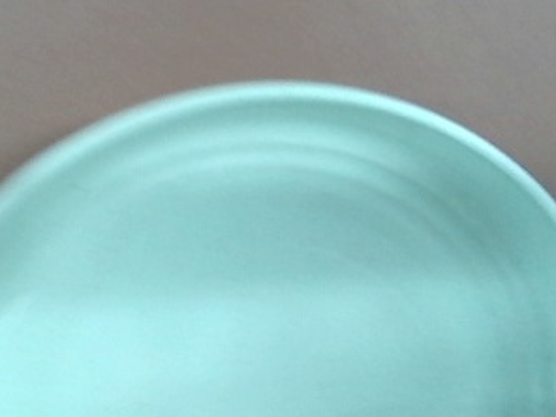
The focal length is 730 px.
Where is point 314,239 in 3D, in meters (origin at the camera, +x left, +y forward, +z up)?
(-0.009, 0.197, -0.009)

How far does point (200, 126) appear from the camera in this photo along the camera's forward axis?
173 millimetres

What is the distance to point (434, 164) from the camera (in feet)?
0.616

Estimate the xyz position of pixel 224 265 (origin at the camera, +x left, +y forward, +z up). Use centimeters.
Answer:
(1.4, 19.2, -1.5)

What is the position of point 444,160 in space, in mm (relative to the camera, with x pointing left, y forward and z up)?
(-41, 186, 11)

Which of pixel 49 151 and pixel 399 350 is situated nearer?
pixel 49 151

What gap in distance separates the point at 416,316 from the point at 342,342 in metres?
0.022

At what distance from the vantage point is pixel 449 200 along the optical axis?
0.638ft

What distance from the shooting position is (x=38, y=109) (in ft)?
0.590

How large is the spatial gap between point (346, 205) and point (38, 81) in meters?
0.084

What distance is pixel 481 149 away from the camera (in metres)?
0.179

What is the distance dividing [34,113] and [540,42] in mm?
138

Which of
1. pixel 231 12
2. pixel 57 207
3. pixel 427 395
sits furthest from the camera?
pixel 427 395

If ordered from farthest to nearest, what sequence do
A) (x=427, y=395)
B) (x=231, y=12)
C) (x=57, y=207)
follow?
(x=427, y=395), (x=231, y=12), (x=57, y=207)

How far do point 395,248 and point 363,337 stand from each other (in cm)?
2.6

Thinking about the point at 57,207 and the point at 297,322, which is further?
the point at 297,322

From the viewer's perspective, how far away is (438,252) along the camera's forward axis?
203mm

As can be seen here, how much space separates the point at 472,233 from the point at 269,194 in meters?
0.056

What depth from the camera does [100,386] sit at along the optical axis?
0.614ft

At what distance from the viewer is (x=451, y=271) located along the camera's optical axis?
0.205 m

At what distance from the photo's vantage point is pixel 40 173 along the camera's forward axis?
0.158 metres

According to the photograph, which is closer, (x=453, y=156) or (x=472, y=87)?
(x=453, y=156)

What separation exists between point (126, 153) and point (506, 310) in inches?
4.48
